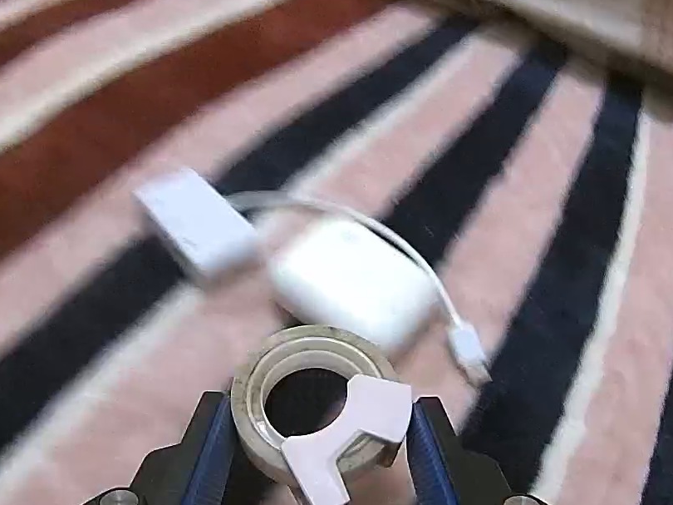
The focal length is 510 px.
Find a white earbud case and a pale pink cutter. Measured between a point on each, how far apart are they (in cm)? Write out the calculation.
White earbud case: pixel (356, 284), depth ~ 16.7 cm
Pale pink cutter: pixel (378, 408), depth ~ 10.8 cm
Difference in the image plane ~ 2.6 cm
Depth difference = 16.7 - 10.8 = 5.9 cm
Straight-line distance = sqrt(difference in the image plane**2 + depth difference**2) = sqrt(2.6**2 + 5.9**2) = 6.4 cm
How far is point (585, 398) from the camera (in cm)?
16.1
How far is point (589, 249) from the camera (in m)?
0.208
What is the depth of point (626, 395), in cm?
16.2
